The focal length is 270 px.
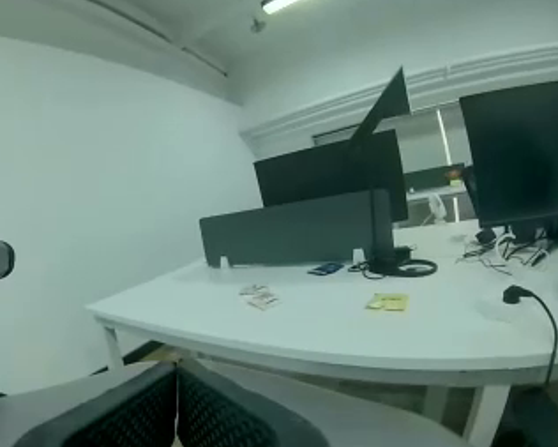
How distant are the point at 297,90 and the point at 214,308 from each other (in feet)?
12.073

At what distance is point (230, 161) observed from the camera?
135.22 inches

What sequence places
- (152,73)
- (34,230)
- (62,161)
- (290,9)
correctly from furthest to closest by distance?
(290,9) → (152,73) → (62,161) → (34,230)

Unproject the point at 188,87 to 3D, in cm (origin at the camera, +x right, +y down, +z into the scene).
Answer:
(-100.2, -166.7, 289.6)

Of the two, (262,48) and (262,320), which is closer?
(262,320)

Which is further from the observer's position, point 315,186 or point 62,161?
point 62,161

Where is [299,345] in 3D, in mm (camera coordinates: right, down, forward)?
(50, 241, 526)

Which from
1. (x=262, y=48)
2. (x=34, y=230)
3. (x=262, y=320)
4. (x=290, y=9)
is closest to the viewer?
(x=262, y=320)

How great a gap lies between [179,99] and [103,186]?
5.066 feet

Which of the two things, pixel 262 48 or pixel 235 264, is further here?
pixel 262 48

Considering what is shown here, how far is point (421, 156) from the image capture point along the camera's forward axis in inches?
139.84

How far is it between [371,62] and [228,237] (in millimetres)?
3299

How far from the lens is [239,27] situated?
10.509 feet

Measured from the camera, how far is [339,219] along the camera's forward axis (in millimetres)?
1014

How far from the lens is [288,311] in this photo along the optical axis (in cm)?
68.8

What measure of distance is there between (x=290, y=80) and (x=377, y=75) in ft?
3.850

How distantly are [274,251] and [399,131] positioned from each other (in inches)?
127.75

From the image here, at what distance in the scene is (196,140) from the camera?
282.8cm

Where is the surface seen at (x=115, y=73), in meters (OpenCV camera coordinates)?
(-1.350, -1.385, 1.880)

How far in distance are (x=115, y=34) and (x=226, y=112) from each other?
1.850m

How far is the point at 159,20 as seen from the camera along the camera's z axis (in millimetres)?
2645

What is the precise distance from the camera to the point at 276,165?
1.222 meters

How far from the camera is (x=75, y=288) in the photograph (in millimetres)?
1316
